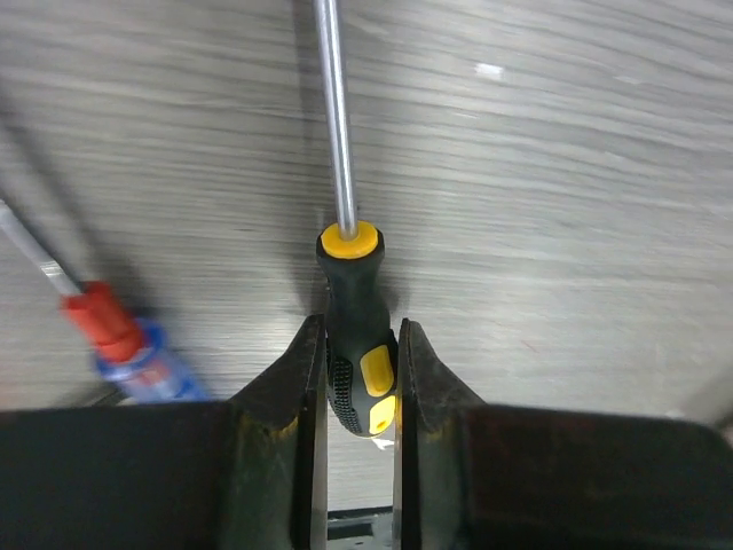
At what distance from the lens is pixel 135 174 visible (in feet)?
0.341

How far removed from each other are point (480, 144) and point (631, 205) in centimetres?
6.0

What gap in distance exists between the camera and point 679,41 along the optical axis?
0.104 metres

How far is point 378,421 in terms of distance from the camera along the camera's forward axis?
0.146m

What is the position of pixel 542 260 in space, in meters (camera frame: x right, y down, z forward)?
(0.059, -0.005, 0.151)

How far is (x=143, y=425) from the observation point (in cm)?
3.4

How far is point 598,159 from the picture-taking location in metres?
0.124

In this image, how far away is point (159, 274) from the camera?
0.416 ft

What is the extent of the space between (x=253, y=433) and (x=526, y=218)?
0.111 m

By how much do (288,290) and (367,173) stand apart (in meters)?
0.047

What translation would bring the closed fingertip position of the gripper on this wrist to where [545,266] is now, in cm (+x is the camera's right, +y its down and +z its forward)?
(6.3, -2.1, 0.4)

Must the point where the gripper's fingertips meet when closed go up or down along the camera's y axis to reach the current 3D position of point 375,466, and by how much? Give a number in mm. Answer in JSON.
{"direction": "down", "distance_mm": 91}

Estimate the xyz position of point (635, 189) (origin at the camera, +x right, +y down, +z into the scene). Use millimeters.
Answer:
(81, -26, 135)

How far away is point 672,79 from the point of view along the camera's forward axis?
0.110 meters

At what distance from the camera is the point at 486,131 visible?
112mm

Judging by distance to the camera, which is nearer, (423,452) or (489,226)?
(423,452)

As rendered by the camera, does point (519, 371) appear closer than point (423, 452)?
No

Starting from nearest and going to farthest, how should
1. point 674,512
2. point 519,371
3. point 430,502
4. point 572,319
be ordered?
1. point 674,512
2. point 430,502
3. point 572,319
4. point 519,371

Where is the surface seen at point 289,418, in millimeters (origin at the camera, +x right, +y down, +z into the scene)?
(-12, 23, 72)

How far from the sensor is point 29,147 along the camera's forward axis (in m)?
0.095

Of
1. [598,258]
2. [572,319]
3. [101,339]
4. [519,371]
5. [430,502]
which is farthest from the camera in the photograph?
[519,371]

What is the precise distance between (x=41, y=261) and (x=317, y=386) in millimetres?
80

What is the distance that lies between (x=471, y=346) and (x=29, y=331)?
15.2 cm

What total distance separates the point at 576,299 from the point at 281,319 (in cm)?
11.1

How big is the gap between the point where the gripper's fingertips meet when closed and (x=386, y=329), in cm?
1.9

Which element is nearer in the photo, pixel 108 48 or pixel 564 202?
pixel 108 48

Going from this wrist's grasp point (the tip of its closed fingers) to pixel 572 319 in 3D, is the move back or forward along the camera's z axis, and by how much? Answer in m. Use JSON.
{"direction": "forward", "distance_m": 0.030}
